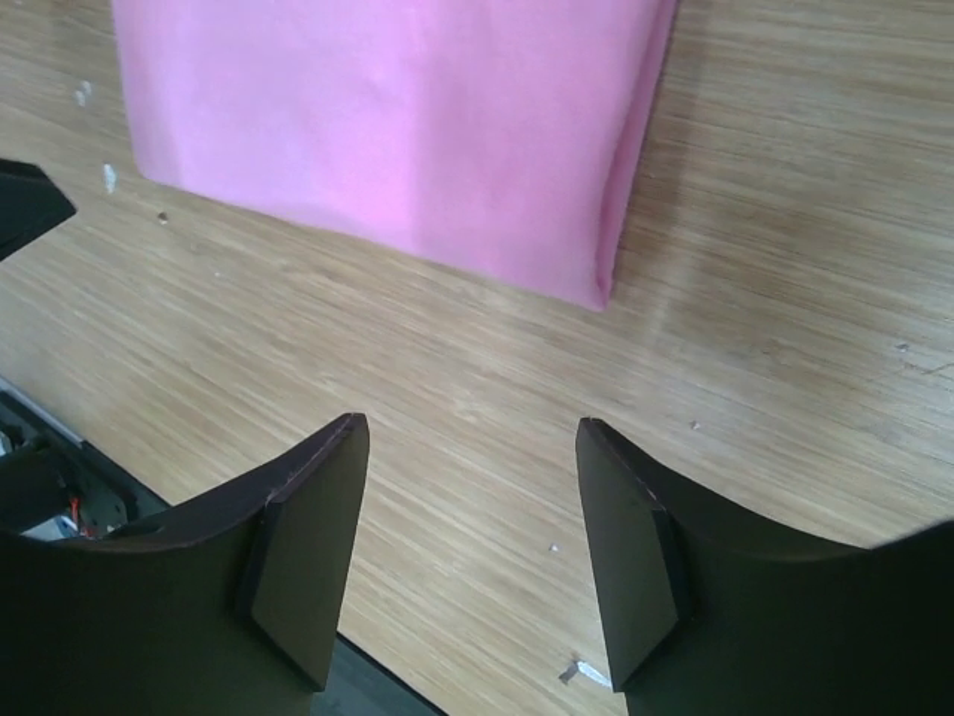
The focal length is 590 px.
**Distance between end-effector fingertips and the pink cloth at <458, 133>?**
0.082 m

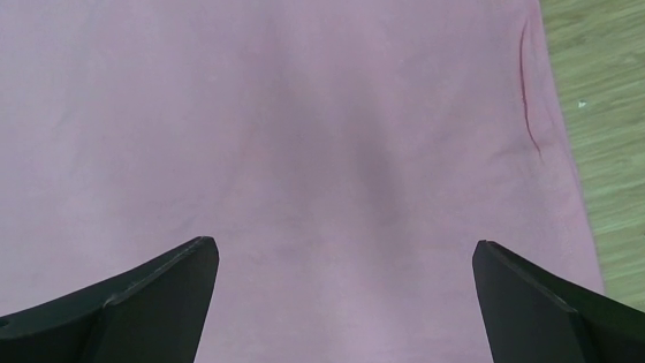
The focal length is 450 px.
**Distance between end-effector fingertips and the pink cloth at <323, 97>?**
0.144 m

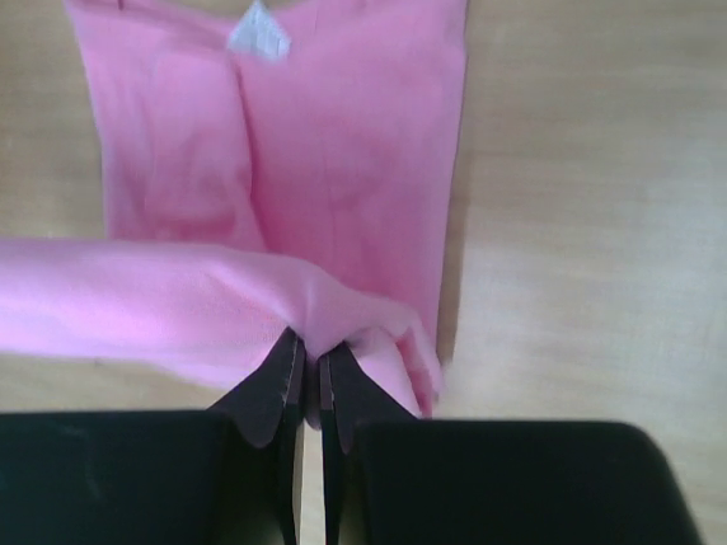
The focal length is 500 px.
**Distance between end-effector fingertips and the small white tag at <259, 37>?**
0.181 m

